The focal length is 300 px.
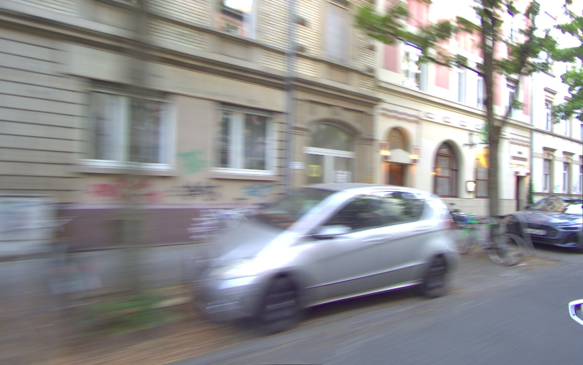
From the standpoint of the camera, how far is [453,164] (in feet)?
43.3

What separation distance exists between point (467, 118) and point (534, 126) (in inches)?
256

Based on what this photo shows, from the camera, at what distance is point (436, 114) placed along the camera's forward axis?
12.2 meters

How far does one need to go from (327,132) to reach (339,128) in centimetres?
80

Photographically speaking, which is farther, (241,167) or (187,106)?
(241,167)

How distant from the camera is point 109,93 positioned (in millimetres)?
6841

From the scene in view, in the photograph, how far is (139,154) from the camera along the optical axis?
11.0 feet

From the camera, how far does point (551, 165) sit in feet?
58.6

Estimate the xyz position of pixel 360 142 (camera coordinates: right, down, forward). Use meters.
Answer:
(2.20, -1.35, 9.90)

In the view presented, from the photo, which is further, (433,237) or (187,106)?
(187,106)

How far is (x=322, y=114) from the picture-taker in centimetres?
914

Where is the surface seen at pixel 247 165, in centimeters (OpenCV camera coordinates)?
(-126, -51, 816)

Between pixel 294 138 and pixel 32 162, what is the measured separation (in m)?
5.81

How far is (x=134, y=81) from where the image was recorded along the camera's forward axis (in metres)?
3.27

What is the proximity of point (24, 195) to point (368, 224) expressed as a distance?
5958mm

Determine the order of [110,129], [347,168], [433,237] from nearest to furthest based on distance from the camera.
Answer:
1. [433,237]
2. [110,129]
3. [347,168]

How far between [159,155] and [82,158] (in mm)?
1547

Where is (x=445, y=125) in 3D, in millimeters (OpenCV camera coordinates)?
(6324, -2366, 12422)

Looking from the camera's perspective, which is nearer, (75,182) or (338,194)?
(338,194)

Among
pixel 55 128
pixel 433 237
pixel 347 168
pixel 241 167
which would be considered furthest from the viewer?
pixel 347 168

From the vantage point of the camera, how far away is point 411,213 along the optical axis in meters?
4.42

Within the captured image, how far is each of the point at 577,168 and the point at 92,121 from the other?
91.0 ft

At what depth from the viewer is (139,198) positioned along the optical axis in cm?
343
